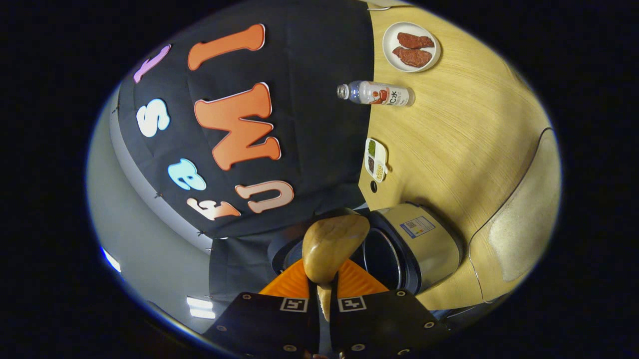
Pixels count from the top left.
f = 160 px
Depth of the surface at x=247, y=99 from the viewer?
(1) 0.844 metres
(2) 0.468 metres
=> (2) 0.468 metres
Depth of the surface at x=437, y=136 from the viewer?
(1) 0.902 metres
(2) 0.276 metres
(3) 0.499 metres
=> (2) 0.276 metres
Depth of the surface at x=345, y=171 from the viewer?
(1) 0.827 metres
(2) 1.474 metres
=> (1) 0.827 metres
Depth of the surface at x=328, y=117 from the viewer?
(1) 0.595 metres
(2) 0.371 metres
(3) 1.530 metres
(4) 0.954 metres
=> (1) 0.595 metres
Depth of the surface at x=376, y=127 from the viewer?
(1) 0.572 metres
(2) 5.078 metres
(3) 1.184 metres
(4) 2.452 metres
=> (1) 0.572 metres
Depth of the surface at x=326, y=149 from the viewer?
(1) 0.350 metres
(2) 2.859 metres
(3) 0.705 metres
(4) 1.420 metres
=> (3) 0.705 metres
